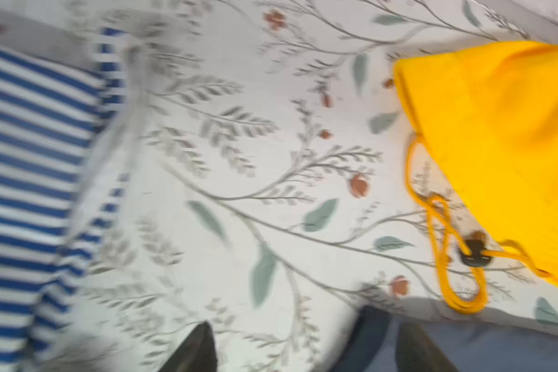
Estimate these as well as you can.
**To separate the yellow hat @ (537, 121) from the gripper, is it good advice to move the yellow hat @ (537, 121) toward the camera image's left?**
no

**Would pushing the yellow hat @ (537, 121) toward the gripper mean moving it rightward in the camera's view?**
no

